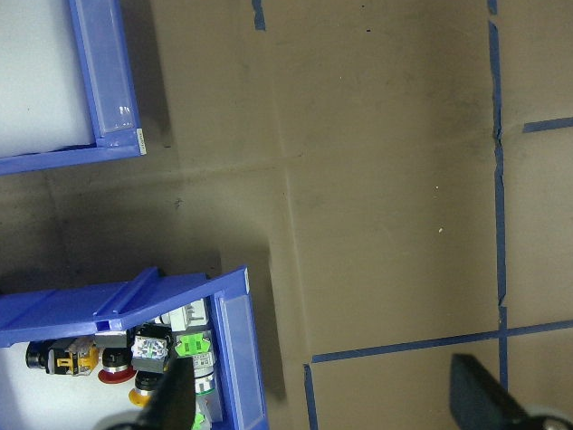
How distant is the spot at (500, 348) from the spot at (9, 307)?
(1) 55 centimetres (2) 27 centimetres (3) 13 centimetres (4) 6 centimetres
1

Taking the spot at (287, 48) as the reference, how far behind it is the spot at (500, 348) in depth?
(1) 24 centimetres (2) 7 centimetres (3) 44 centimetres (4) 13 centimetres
2

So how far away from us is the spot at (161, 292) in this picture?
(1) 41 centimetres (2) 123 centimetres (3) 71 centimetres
1

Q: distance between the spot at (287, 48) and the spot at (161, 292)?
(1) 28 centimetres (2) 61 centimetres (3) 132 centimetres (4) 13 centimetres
1

